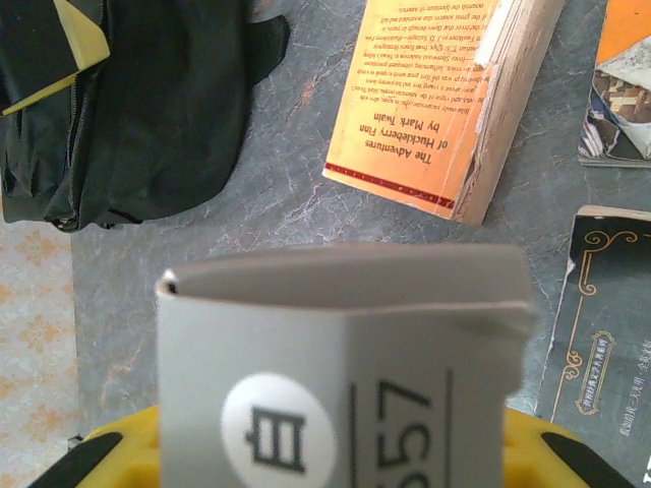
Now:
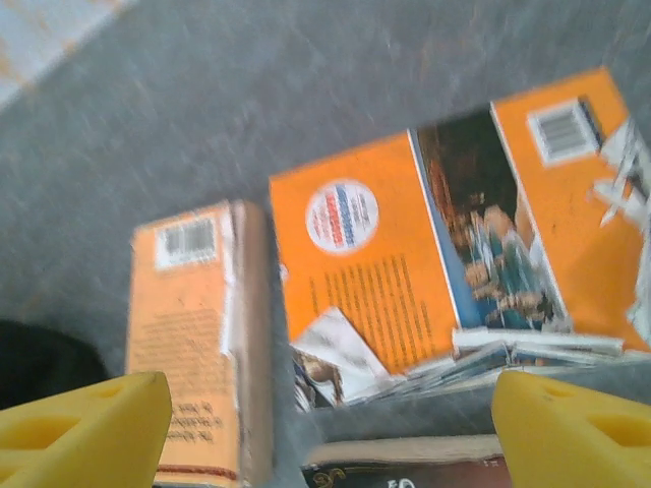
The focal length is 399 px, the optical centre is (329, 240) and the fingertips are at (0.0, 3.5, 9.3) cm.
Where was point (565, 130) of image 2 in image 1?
out of view
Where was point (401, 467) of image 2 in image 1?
out of view
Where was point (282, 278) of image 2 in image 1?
out of view
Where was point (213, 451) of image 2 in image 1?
[427, 175]
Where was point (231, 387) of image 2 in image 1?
[477, 108]
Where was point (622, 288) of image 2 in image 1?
out of view
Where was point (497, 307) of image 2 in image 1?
out of view
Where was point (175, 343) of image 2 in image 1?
[417, 45]
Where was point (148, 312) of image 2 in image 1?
[392, 3]
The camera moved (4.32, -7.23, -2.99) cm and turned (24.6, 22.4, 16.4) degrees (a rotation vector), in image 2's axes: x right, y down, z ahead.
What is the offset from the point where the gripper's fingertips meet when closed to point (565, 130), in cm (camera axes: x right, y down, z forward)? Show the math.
Match in image 1: out of view, so can't triangulate
Depth by eye: about 22.8 cm
Right of the camera: about 13.6 cm
Down from the camera: about -6.4 cm
Offset = (right, down, depth) - fingertips = (13.6, -6.4, 22.8) - (0.0, 3.5, 9.3) = (13.6, -9.9, 13.5) cm
Is that point where the fingertips would close? no
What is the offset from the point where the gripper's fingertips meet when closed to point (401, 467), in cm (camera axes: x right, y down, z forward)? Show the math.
Match in image 1: out of view, so can't triangulate
Depth by eye: about 20.2 cm
Right of the camera = (x - centre x) * depth / focal length = (401 - 329) * 20.2 / 399 = 3.6 cm
Down from the camera = (y - centre y) * depth / focal length = (467 - 240) * 20.2 / 399 = 11.5 cm
Offset = (right, down, depth) - fingertips = (3.6, 11.5, 20.2) - (0.0, 3.5, 9.3) = (3.6, 8.0, 10.9) cm
Is that point where the fingertips would close? no
